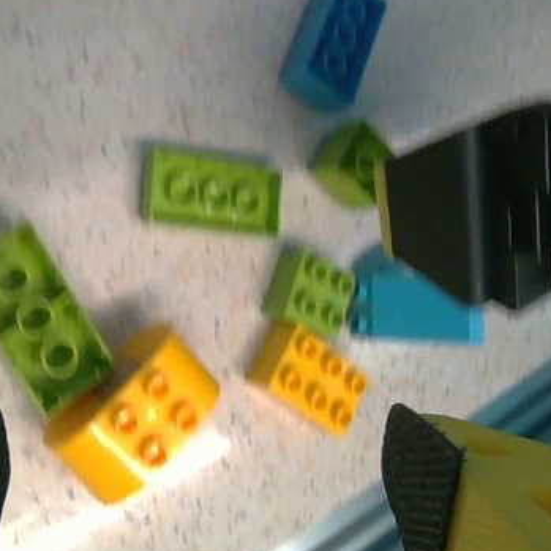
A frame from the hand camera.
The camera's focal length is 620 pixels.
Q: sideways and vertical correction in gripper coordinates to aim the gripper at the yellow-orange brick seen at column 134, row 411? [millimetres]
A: 22 millimetres to the left, 81 millimetres down
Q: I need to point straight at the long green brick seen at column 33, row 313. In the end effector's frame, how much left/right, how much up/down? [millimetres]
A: 59 millimetres to the left, 58 millimetres down
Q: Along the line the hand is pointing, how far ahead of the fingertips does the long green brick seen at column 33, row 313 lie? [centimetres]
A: 11.2 centimetres
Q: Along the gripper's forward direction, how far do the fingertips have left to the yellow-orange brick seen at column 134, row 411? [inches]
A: 3.5 inches
